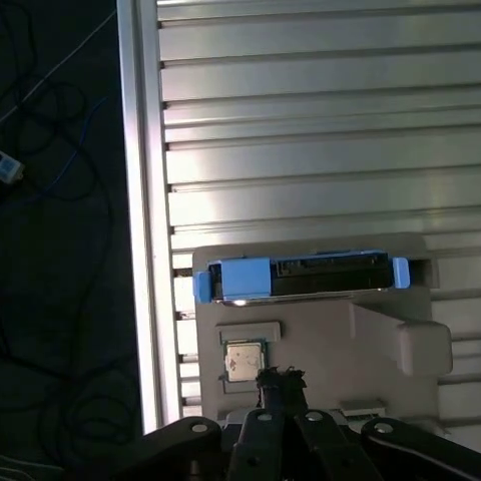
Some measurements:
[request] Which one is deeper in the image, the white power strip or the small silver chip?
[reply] the white power strip
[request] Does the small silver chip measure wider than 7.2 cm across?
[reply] no
